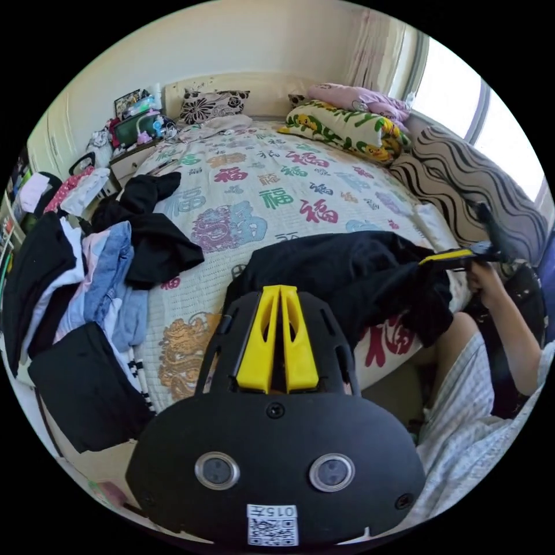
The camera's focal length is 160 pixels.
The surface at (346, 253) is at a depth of 334 millimetres.
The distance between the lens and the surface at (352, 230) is 420 millimetres.
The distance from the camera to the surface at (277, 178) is 515 millimetres.
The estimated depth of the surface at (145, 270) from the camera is 255 millimetres.
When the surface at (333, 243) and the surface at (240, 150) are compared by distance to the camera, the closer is the surface at (333, 243).
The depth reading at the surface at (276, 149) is 688 millimetres.
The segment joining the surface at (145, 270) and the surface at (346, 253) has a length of 419 millimetres.
